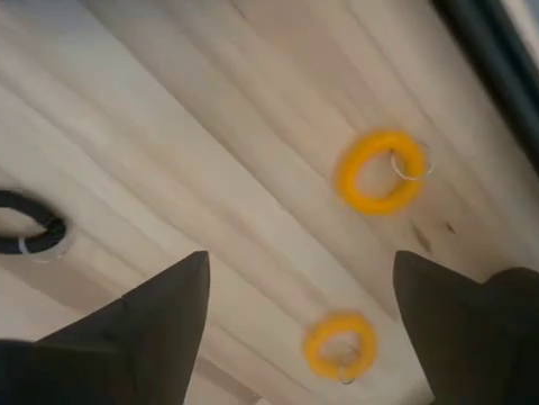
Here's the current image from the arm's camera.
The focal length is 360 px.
> Need the left-right offset of the black keychain at (1,219) wrt the fingertips.
left by 0.159 meters
> How far away along the pointing direction is the black keychain at (1,219) from the gripper fingertips?
approximately 0.087 meters
